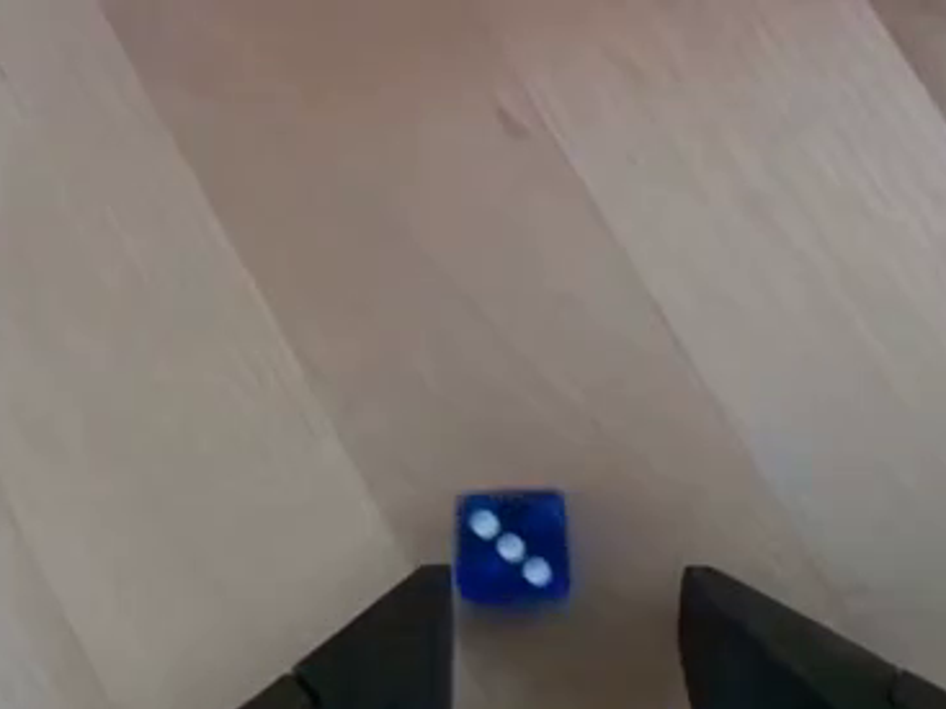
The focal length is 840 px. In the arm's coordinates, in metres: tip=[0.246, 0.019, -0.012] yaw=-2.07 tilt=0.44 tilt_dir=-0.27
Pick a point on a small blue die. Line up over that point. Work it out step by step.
Small blue die: pixel (509, 547)
Where the gripper would land: (580, 605)
Gap right in the image: about -0.009 m
Gap up in the image: about 0.008 m
Image right, in the arm's axes = (cos(yaw), sin(yaw)) = (cos(-2.07), sin(-2.07)) = (-0.479, -0.878)
Image up, in the arm's axes = (-sin(yaw), cos(yaw)) = (0.878, -0.479)
Move = gap right * image right + gap up * image up = -0.009 * (-0.479, -0.878) + 0.008 * (0.878, -0.479) = (0.011, 0.004) m
New position = tip + move = (0.246, 0.019) + (0.011, 0.004) = (0.257, 0.023) m
Distance to move = sqrt(0.011^2 + 0.004^2) = 0.012 m
Lined up before moving (within 0.02 m)? 0.012 < 0.02, so yes
